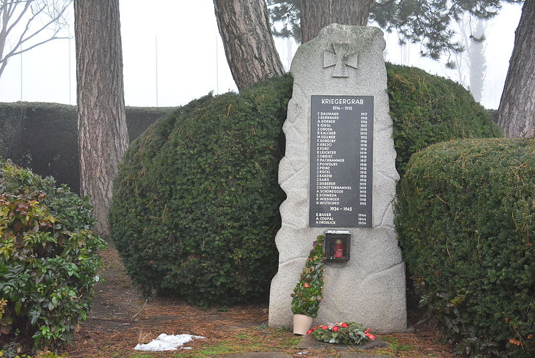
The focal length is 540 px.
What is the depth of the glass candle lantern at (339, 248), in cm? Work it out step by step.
Edge pixels: (337, 230), (337, 262)
True size ≈ 28.6 cm
Apparent size = 262 - 230 = 32 px
Depth = focal length · true size / apparent size = 540 · 28.6 / 32 = 482.6 cm
